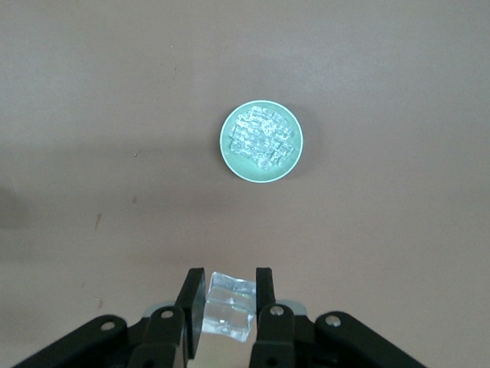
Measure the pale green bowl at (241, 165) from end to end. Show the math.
Physical span ≈ 13.6 cm
Edge pixels: (261, 100), (261, 182)
Span in the image = 182 - 100 = 82 px
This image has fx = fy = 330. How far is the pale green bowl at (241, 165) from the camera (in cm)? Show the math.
Distance from the camera = focal length · physical span / span in the image = 330 · 13.6 / 82 = 54.7 cm
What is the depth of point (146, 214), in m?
0.616
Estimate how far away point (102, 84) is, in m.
0.571
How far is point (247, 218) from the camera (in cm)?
61.3
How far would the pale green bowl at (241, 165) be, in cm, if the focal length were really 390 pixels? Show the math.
Distance from the camera = focal length · physical span / span in the image = 390 · 13.6 / 82 = 64.7 cm
